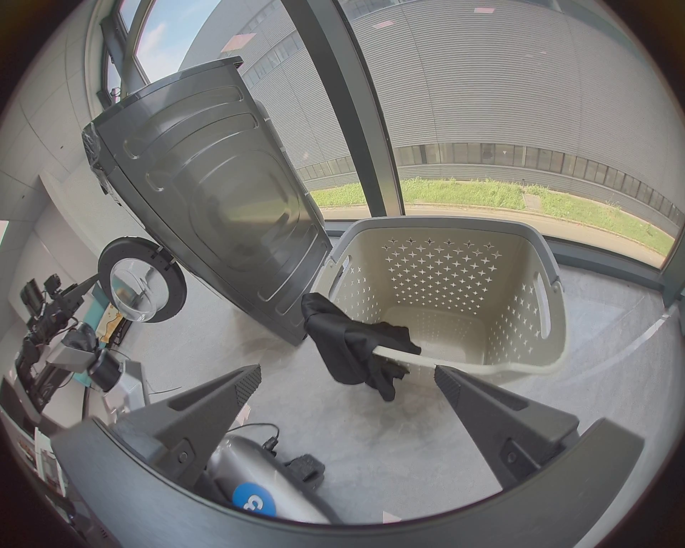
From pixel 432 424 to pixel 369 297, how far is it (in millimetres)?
388

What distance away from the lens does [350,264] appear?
0.41 m

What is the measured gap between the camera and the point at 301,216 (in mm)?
556

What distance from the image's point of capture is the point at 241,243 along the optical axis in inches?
16.17

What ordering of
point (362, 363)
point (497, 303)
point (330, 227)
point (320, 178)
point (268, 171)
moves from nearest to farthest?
point (362, 363), point (497, 303), point (268, 171), point (320, 178), point (330, 227)

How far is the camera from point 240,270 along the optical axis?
1.379ft

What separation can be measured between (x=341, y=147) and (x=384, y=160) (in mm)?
197

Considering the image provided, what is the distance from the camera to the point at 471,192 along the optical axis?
0.53 m

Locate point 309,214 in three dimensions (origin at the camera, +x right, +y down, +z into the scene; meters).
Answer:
(-0.112, -0.192, 0.584)

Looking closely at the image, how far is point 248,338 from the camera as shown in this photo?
2.566 ft

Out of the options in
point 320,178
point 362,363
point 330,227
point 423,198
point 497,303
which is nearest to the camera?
point 362,363

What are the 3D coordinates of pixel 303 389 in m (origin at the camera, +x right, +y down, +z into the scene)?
(-0.136, 0.389, 0.555)

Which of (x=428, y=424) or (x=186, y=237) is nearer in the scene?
(x=186, y=237)

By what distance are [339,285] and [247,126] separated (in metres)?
0.45

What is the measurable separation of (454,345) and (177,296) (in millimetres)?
1124

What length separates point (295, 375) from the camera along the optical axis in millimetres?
595

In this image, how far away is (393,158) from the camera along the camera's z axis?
583mm

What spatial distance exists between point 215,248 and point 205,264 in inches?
1.64

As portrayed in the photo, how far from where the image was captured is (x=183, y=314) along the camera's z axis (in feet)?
3.89

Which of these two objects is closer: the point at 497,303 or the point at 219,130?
the point at 219,130

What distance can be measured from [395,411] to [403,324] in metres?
0.26

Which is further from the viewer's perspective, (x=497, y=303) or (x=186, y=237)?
(x=497, y=303)

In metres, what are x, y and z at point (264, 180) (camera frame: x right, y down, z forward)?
(-0.205, -0.243, 0.430)
